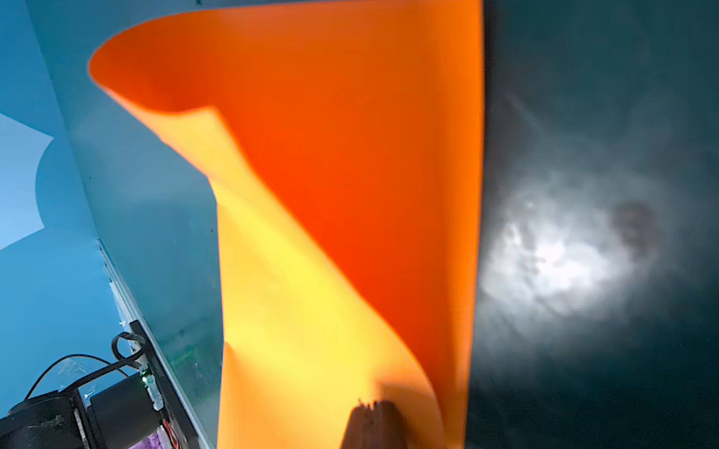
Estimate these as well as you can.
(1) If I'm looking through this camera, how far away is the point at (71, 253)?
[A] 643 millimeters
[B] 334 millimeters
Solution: A
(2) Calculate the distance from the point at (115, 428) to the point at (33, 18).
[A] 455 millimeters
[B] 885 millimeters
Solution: A
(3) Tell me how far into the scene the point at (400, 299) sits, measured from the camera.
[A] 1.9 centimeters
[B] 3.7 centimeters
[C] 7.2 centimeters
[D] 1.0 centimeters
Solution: C
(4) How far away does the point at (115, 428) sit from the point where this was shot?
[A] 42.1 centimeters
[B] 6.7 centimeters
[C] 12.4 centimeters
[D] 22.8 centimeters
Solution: A
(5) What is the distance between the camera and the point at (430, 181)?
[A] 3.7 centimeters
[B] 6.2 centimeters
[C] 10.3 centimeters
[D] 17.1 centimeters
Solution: B
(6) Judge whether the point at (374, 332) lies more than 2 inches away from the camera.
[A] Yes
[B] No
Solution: A
